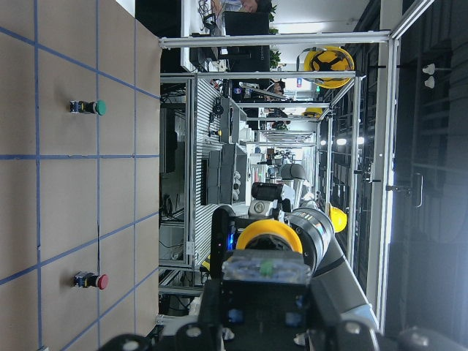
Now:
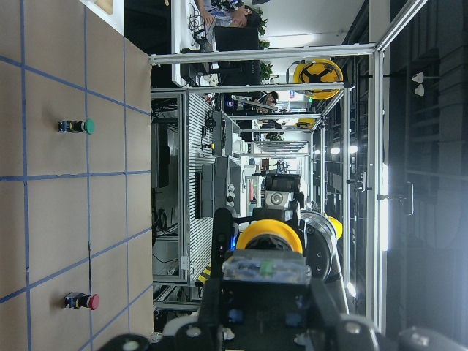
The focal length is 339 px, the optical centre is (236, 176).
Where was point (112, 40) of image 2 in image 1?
[123, 22]
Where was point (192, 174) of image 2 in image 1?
[199, 160]
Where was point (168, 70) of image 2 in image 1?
[177, 54]
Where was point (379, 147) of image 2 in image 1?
[389, 137]
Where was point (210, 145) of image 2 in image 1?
[217, 132]
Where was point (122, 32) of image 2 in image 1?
[133, 14]
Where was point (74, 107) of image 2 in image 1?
[85, 88]
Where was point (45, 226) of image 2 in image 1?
[56, 205]
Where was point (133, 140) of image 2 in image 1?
[142, 124]
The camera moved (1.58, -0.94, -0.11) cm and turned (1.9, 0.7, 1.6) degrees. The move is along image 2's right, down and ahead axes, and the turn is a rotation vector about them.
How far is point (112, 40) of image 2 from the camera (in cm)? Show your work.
Match in image 1: (123, 22)
Lens distortion: small
With the camera's turn undone = (123, 22) rotated by (-1.9, -0.7, -1.6) degrees = (116, 38)
Shift in x = 116 - 112 = 4 px, too small to triangulate
Depth ≈ 111.9 cm
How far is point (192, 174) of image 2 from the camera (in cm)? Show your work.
Match in image 1: (199, 160)
Lens distortion: small
With the camera's turn undone = (199, 160) rotated by (-1.9, -0.7, -1.6) degrees = (195, 172)
Shift in x = 195 - 192 = 3 px, too small to triangulate
Depth ≈ 216.1 cm
